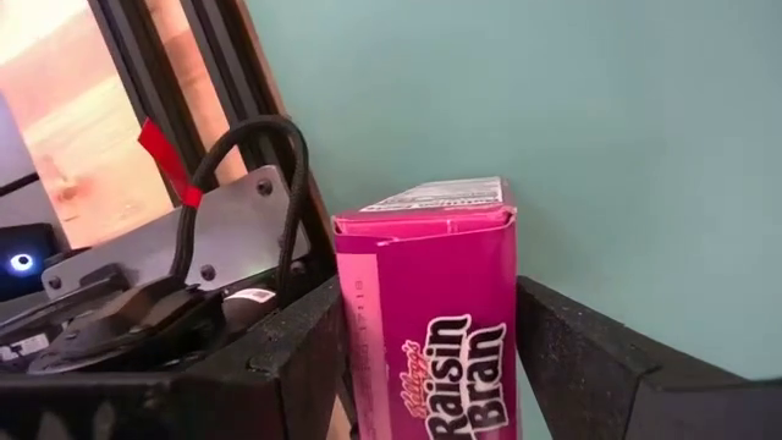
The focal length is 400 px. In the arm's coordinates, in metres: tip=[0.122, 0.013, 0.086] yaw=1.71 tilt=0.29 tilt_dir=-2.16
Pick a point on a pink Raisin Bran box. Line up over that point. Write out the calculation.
Pink Raisin Bran box: pixel (428, 243)
Where the gripper would land: (430, 292)
Gap right in the picture ~ 0.003 m
Gap up in the picture ~ 0.020 m
Picture right, in the arm's axes = (cos(yaw), sin(yaw)) = (cos(1.71), sin(1.71)) = (-0.139, 0.990)
Picture up, in the arm's axes = (-sin(yaw), cos(yaw)) = (-0.990, -0.139)
Move = gap right * picture right + gap up * picture up = 0.003 * (-0.139, 0.990) + 0.020 * (-0.990, -0.139) = (-0.020, 0.000) m
Goal = tip + move = (0.122, 0.013) + (-0.020, 0.000) = (0.102, 0.013) m
Distance to move = sqrt((-0.020)**2 + 0.000**2) = 0.02000 m
Lined up before moving (within 0.02 m)? 0.02000 >= 0.02, so no
